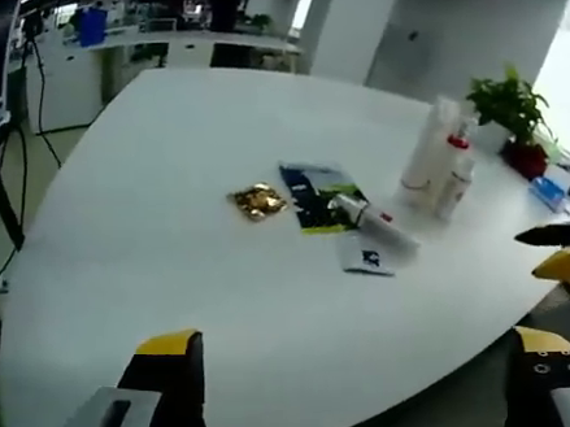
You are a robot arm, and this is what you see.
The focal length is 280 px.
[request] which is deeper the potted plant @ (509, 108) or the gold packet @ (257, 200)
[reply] potted plant
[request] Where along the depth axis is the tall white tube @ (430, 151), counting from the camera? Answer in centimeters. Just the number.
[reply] 35.3
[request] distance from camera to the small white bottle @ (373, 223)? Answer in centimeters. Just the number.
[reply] 35.1
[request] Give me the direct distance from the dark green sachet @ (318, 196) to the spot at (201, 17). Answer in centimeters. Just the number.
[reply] 487.3
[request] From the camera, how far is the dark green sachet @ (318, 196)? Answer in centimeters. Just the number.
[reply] 38.6
